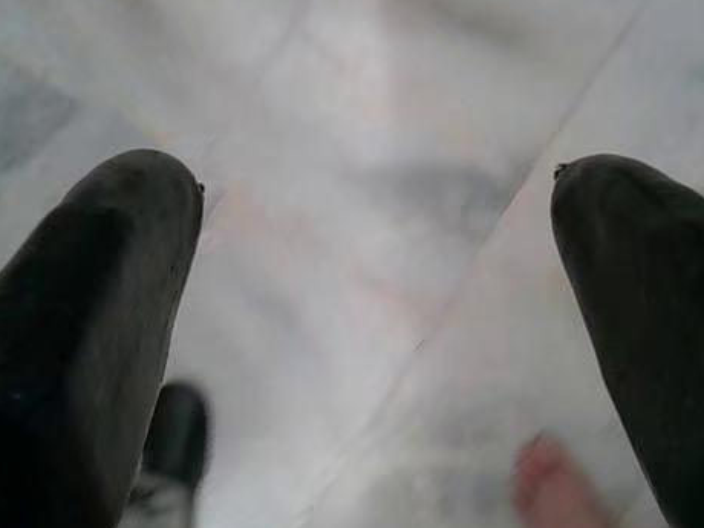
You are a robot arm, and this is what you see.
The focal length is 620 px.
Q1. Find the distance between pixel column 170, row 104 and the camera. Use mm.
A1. 653 mm.

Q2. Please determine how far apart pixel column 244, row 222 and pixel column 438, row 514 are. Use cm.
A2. 36.9 cm.

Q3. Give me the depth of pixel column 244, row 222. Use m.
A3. 0.649 m.

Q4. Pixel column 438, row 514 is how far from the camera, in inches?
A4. 26.0 in.

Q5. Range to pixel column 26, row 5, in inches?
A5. 25.2 in.

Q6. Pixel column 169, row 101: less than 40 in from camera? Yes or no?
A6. Yes.

